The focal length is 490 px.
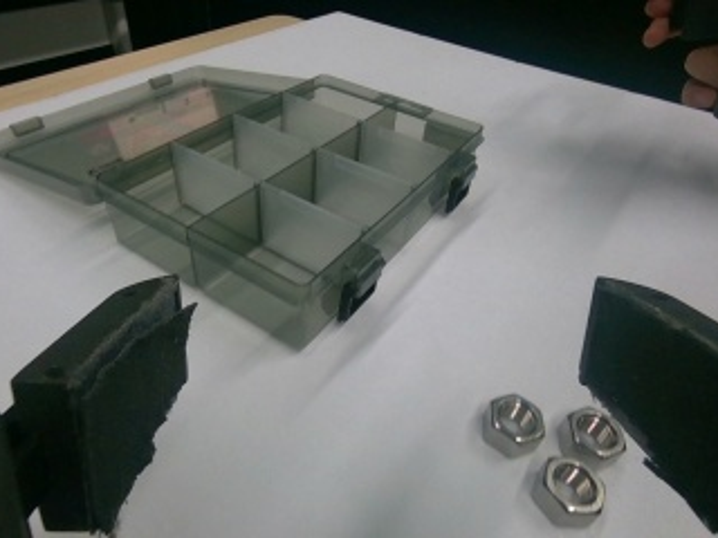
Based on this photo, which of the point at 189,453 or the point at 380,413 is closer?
the point at 189,453

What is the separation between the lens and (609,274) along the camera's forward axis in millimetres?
288

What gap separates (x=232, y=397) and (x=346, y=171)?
137mm

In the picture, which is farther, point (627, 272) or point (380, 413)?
point (627, 272)

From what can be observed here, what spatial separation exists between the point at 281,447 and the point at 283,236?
0.11 meters

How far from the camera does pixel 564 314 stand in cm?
25.8

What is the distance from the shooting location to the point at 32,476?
0.195 ft

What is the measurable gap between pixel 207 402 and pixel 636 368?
0.16m

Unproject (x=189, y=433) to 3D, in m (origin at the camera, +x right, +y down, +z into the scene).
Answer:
(-0.066, 0.064, 0.186)

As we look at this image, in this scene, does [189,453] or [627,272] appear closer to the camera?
[189,453]

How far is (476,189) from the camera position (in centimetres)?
34.2

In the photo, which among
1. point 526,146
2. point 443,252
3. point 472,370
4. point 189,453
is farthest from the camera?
point 526,146

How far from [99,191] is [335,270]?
125 mm

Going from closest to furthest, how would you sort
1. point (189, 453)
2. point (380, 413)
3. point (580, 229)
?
point (189, 453), point (380, 413), point (580, 229)

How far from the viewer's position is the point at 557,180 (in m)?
0.36

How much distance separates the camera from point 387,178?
0.853ft

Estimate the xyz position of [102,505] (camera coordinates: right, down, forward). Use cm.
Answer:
(-3.6, 3.3, 6.6)

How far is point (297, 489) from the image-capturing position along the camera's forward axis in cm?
17.5

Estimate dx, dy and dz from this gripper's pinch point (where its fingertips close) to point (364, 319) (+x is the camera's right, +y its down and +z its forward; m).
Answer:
(-0.003, 0.017, 0.125)

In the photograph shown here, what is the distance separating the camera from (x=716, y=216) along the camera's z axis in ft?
1.16

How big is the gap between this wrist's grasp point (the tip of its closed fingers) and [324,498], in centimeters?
9.8

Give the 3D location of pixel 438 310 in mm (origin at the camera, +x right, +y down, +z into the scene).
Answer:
(40, 21, 249)

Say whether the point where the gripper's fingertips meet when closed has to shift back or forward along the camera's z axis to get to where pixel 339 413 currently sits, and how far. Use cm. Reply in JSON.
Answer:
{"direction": "forward", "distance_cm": 8.5}

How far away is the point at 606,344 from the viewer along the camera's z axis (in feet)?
0.30

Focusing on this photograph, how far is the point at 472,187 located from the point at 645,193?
0.13 meters

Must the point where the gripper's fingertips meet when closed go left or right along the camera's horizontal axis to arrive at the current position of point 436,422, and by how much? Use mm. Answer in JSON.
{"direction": "right", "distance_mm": 26}

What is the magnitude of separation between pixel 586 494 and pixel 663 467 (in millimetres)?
109
